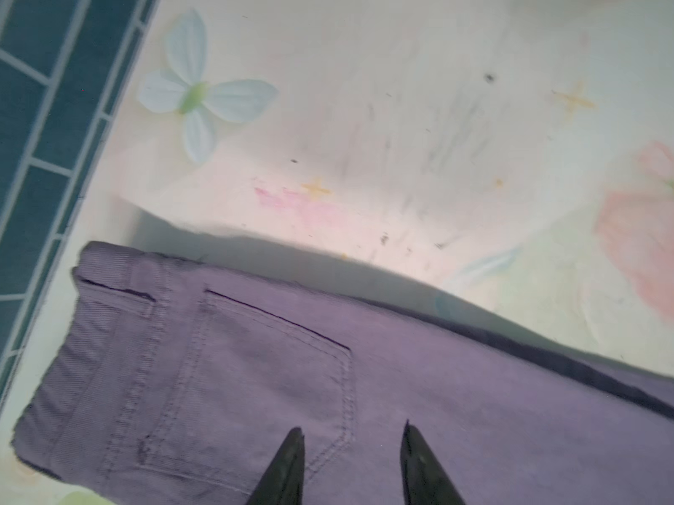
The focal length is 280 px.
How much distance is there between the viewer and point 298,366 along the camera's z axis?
217 millimetres

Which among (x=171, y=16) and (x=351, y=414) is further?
(x=171, y=16)

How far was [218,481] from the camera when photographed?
212 mm

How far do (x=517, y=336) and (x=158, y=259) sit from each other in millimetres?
270

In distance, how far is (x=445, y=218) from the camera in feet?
0.682

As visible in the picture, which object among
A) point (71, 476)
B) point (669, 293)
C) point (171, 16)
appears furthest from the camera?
point (171, 16)

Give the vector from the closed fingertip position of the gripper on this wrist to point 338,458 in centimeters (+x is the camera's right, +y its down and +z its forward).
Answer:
(-0.5, 9.4, 12.0)

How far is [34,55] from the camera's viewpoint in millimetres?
245

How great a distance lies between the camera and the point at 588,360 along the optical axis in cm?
18.9

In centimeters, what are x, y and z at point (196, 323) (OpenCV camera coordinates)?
(-10.6, 5.2, 22.1)

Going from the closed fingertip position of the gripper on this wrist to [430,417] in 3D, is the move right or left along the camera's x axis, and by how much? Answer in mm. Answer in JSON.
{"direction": "right", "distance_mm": 64}

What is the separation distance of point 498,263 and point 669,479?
18.4cm

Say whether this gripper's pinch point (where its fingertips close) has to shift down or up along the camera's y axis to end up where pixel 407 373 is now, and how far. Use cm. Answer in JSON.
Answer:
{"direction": "down", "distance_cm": 2.8}

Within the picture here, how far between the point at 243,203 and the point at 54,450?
21.9 centimetres

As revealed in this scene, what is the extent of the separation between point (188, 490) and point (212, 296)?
0.446ft

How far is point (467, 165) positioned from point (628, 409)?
0.199 metres

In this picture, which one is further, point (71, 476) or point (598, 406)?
point (71, 476)

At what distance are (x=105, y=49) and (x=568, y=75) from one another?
382 mm

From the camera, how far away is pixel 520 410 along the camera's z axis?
0.191 m

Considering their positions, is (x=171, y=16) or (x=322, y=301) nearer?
(x=322, y=301)

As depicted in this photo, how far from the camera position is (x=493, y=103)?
0.206 metres

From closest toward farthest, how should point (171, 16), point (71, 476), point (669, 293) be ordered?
point (669, 293) < point (71, 476) < point (171, 16)

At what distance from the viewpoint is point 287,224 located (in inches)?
8.95

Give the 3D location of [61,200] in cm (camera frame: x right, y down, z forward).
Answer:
(-27.0, -4.8, 29.9)

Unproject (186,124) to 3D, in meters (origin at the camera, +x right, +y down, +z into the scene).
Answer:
(-0.122, -0.097, 0.244)

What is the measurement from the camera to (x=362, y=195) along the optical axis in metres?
0.218

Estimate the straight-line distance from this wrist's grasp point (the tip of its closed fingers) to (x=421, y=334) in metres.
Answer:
0.117
